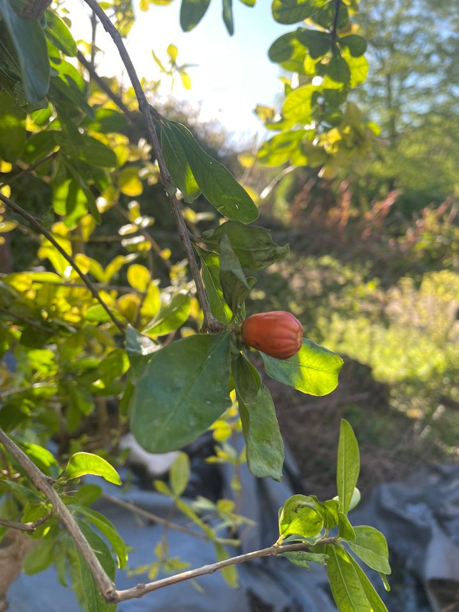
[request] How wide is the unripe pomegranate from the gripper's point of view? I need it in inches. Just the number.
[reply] 0.7
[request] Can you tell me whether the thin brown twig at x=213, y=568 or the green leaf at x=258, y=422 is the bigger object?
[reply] thin brown twig
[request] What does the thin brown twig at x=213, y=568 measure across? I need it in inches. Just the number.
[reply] 0.1
